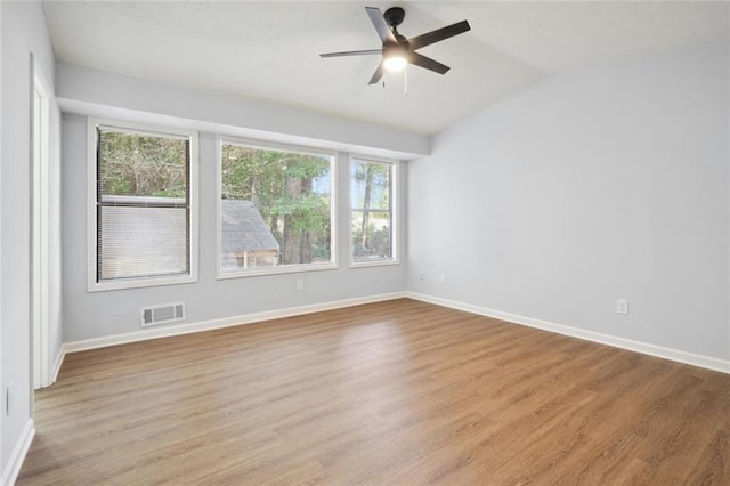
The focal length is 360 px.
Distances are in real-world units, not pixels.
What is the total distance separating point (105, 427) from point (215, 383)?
2.36 ft

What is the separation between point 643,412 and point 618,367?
0.82 metres

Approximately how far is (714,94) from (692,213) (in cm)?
100

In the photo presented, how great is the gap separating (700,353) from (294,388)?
135 inches

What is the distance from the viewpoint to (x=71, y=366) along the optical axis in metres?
3.05

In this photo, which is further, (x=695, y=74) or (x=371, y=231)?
(x=371, y=231)

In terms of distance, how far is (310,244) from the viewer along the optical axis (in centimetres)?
509

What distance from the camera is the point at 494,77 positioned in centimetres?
404

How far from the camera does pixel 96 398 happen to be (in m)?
2.51

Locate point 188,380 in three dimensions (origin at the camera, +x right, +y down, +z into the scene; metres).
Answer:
(-1.36, 1.06, 2.80)

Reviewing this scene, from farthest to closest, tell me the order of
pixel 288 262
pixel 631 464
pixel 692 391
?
pixel 288 262 → pixel 692 391 → pixel 631 464

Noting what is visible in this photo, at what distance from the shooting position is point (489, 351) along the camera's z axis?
11.3 ft

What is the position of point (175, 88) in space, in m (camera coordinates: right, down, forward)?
(-1.88, -1.53, 3.59)

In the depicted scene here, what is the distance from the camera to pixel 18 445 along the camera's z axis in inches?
71.5

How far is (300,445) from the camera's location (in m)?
1.97

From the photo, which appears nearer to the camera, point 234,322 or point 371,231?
point 234,322

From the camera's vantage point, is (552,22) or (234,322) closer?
(552,22)

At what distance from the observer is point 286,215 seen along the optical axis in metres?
4.88

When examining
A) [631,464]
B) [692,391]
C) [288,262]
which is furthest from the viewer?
[288,262]

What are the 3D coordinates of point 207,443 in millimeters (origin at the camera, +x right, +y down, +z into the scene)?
(-863, 1094, 1982)

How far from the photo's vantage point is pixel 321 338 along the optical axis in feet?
12.6

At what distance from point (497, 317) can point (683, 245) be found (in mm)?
2055

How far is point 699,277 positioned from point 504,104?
2.73 meters
